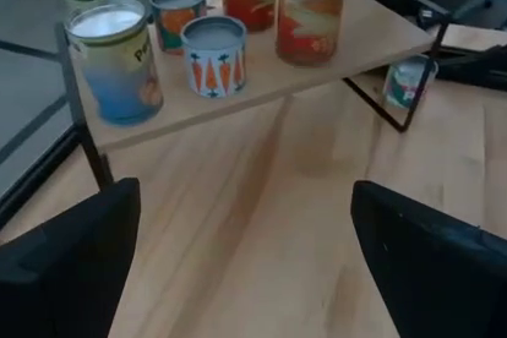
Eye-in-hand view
Q1. left/right + up/down from the gripper's centerline to the corn can at x=309, y=15
a) right by 8 cm, up by 3 cm
b) right by 8 cm, down by 3 cm
c) left by 8 cm, down by 3 cm
d) left by 8 cm, up by 3 cm
A1. a

Q2. gripper has to go right for the silver-topped can at x=213, y=33?
a) No
b) Yes
A2. a

Q3. Up or down in my own frame, to aim at the silver-topped can at x=213, y=33?
a) down
b) up
A3. b

Q4. How far past the fingertips, in the pointing direction, is the corn can at x=309, y=15?
a) 31 cm
b) 20 cm
A4. a

Q5. Along the approach vector, what's the offset from the TCP to the silver-topped can at x=213, y=33?
a) 17 cm
b) 31 cm
A5. b

